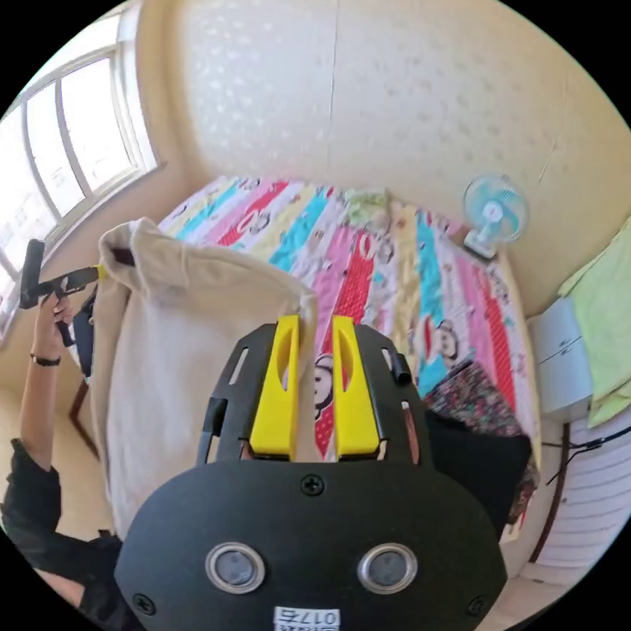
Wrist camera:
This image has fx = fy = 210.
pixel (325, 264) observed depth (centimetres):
89.5
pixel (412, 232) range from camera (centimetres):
107.0
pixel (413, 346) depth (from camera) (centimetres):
67.3
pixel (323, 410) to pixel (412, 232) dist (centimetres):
105.8
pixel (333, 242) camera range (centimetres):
98.5
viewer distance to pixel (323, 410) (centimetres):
53.7
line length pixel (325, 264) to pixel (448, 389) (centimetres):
68.4
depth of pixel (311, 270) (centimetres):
87.0
